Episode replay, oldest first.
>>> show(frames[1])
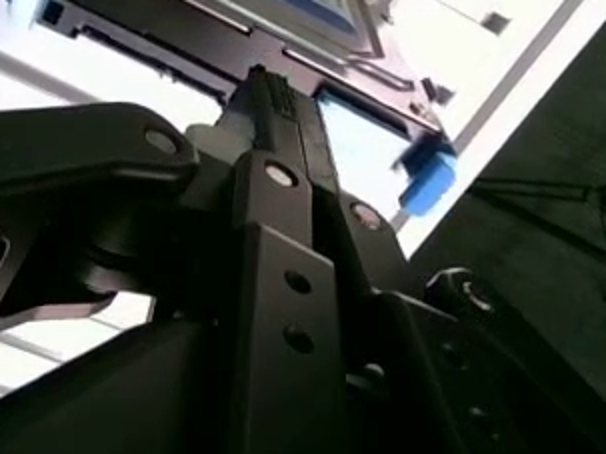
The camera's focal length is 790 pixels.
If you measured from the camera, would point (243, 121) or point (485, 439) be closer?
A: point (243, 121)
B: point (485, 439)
B
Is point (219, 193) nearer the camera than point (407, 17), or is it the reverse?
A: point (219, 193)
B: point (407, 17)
A
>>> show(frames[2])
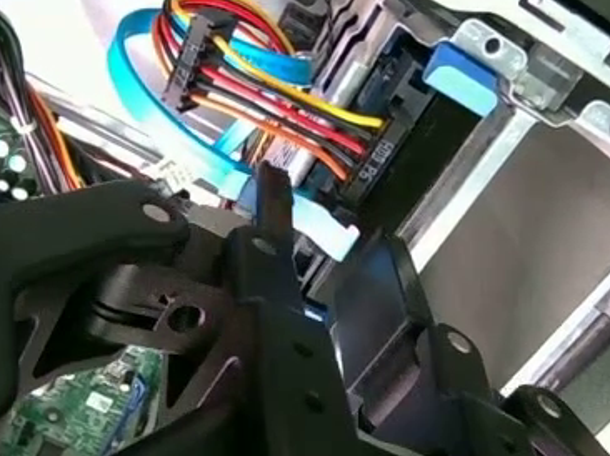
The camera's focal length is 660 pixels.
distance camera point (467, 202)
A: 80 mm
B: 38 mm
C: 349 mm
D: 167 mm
D
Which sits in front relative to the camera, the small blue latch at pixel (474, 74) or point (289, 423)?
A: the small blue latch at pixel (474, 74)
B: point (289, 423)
B
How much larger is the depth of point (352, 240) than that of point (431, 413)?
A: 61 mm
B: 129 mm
A
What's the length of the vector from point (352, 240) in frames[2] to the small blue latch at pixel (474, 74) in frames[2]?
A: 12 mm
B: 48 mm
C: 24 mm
B
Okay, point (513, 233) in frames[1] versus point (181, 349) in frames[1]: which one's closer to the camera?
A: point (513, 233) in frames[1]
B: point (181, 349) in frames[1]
B
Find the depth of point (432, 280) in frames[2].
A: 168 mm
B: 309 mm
B
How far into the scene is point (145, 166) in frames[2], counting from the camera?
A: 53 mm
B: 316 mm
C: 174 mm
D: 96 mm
B
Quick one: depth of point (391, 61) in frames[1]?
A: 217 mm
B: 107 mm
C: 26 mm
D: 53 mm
A
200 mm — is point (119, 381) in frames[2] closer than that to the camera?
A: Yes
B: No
B
